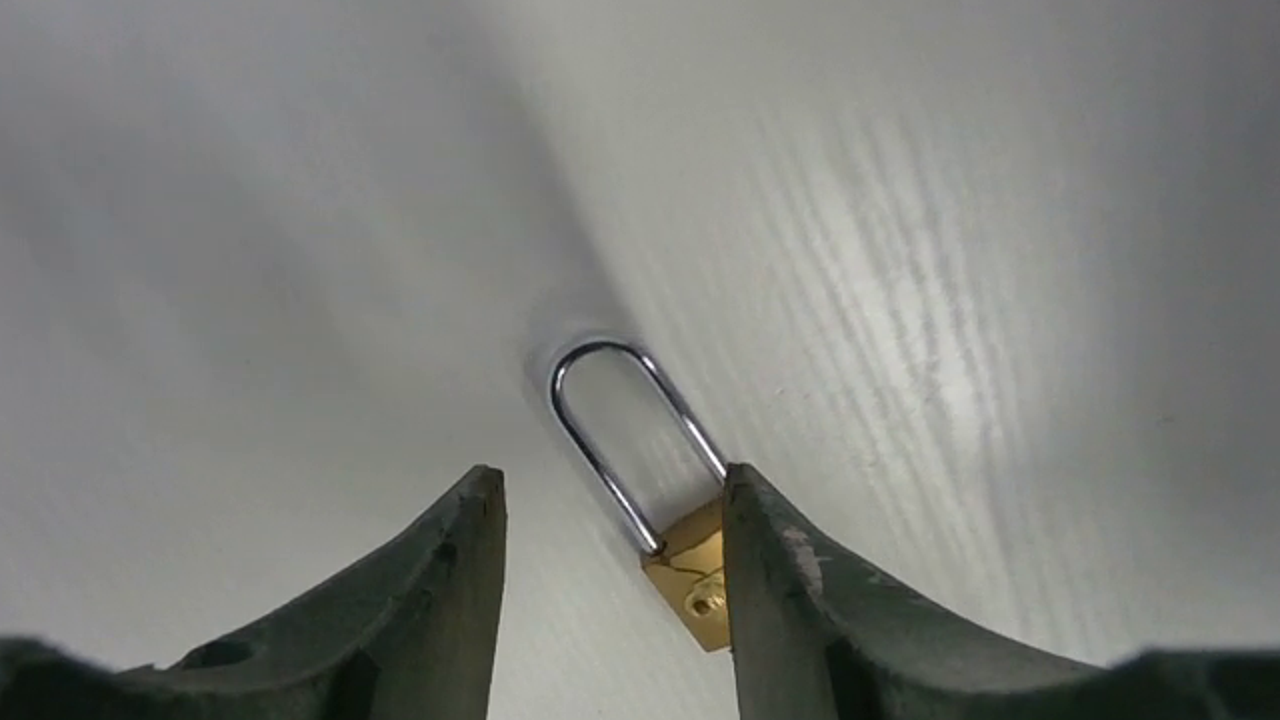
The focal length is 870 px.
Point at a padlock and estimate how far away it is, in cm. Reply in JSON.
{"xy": [677, 551], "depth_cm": 17.8}
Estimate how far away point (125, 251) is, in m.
0.167
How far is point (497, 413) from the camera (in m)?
0.179
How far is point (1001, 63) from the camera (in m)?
0.159
